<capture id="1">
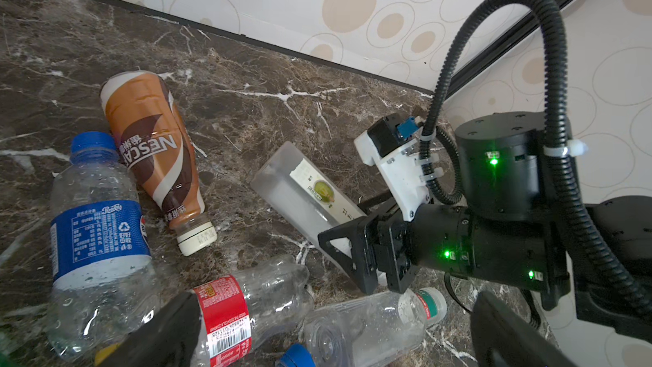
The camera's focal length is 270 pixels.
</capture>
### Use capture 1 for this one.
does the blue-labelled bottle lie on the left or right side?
left

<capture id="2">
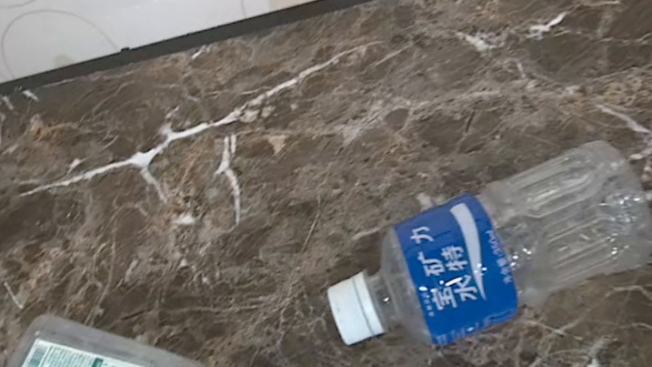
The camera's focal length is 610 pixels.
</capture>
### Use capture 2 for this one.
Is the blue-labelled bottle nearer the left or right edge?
right

